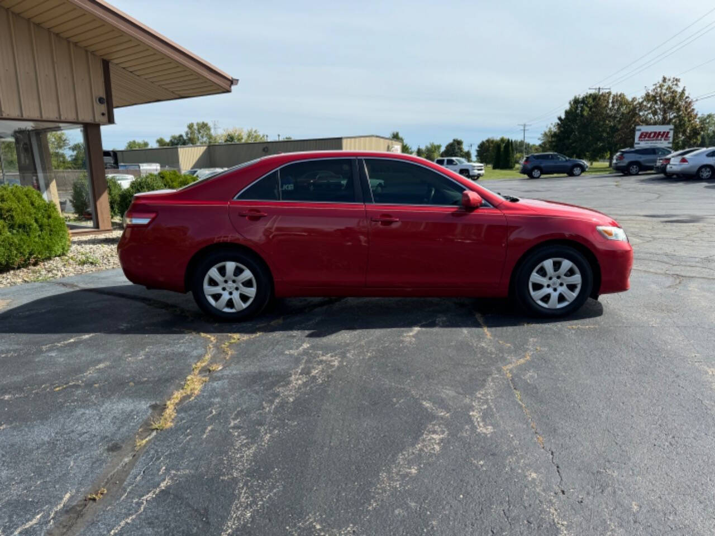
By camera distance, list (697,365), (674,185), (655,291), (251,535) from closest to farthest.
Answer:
(251,535)
(697,365)
(655,291)
(674,185)

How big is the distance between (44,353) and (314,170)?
286cm

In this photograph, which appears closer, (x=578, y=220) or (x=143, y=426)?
(x=143, y=426)

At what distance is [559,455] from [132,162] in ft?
217

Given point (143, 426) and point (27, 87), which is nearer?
point (143, 426)

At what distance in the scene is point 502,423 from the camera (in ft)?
9.75

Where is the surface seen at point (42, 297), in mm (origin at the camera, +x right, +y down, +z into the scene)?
(-3801, 354, 5941)

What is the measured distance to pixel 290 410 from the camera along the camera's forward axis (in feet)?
10.4

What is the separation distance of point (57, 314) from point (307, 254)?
2824mm

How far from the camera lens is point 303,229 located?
4.64 meters

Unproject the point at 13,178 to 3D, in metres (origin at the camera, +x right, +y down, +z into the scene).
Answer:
(-7.23, -1.87, 10.35)

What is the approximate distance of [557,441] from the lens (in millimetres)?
2791

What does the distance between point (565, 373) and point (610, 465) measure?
44.3 inches

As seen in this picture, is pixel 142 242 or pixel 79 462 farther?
pixel 142 242

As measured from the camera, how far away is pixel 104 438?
9.40ft

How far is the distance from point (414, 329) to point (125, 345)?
2581mm

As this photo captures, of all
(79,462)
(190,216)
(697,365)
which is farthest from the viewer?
(190,216)

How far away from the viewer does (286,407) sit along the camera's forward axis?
320 centimetres

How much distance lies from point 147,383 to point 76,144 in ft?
27.9

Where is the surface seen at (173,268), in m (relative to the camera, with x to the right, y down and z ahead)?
(-1.78, 0.01, 4.76)

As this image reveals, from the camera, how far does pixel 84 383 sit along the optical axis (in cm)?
356

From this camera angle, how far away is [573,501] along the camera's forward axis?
2314mm

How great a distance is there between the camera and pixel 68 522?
2211 mm
